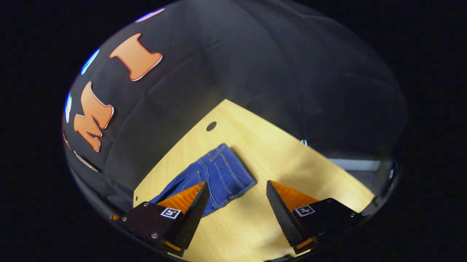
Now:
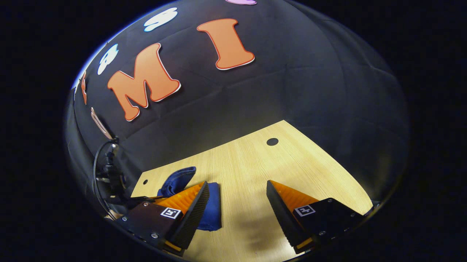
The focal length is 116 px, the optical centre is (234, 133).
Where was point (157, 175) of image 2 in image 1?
[141, 190]
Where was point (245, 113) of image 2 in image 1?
[177, 106]
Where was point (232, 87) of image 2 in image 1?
[152, 88]
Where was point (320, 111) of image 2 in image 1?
[261, 73]
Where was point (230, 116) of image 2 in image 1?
[164, 116]
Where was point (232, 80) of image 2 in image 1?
[150, 81]
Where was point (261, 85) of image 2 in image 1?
[180, 73]
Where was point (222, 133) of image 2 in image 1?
[167, 135]
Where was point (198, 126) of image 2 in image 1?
[143, 136]
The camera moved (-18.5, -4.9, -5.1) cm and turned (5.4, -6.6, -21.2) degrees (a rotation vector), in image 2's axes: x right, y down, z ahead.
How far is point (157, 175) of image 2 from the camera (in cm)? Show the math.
In image 1: (141, 190)
Lens distortion: too large to triangulate
Depth by eye ≈ 53.3 cm
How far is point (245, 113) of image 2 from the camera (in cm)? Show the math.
In image 1: (177, 106)
Lens distortion: too large to triangulate
Depth by eye ≈ 53.2 cm
